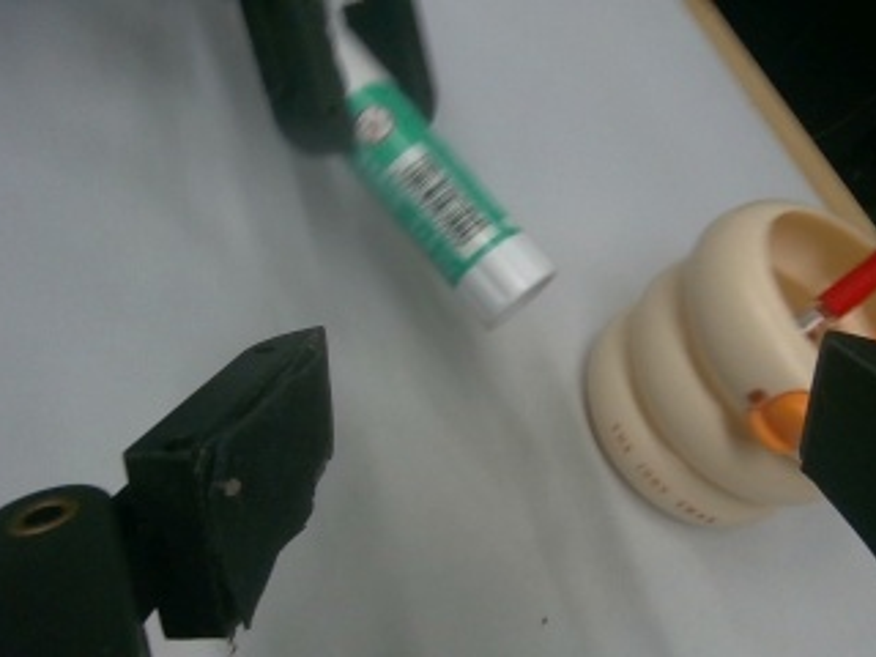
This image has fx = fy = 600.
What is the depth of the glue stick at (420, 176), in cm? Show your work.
Actual size ≈ 2.2 cm
Edge pixels: (388, 204), (450, 151)
Size in pixels = √((450 - 388)² + (204 - 151)²) = 82 px
Distance = focal length × actual size / size in pixels = 600 × 2.2 / 82 = 16.1 cm
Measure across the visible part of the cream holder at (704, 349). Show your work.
Actual size ≈ 11.7 cm
Edge pixels: (684, 518), (755, 203)
Size in pixels = √((755 - 684)² + (518 - 203)²) = 323 px
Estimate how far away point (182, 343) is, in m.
0.197
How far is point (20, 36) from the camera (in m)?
0.229
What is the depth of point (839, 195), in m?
0.501
